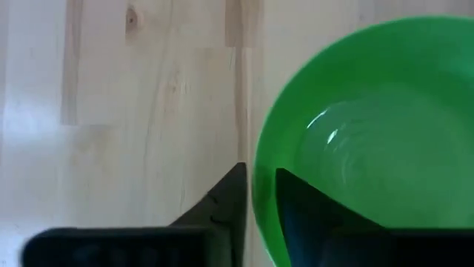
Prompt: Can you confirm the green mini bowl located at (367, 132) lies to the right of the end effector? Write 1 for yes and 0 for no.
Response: 1

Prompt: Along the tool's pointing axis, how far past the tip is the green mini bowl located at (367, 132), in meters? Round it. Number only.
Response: 0.02

